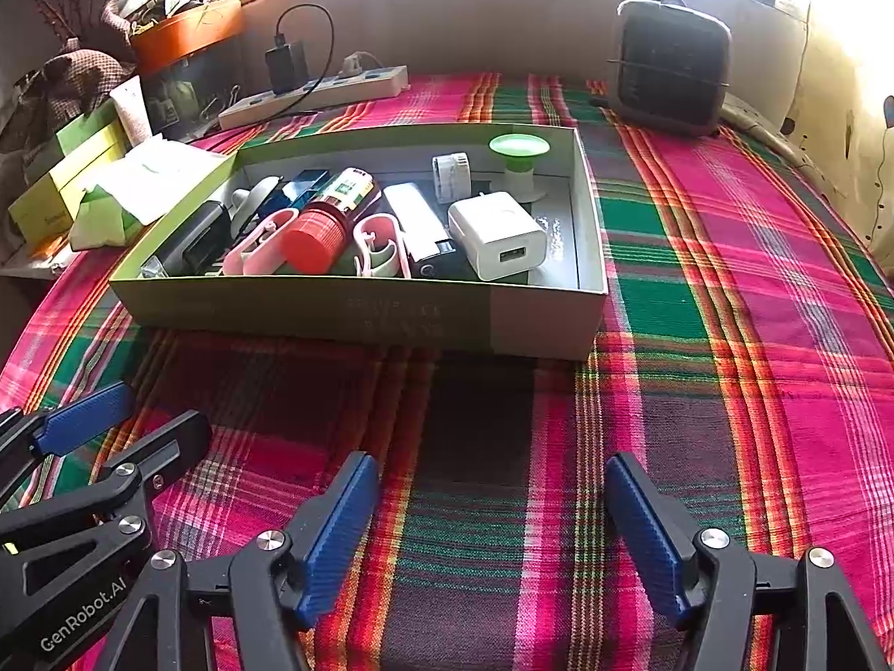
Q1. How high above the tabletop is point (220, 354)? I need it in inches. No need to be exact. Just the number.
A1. 0

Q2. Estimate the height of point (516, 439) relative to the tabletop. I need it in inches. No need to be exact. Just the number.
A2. 0

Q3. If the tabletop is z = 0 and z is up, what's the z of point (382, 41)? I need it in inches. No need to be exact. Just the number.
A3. 2

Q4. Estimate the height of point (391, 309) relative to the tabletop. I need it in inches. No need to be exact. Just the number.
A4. 1

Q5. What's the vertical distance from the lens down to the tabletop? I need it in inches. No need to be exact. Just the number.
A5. 5

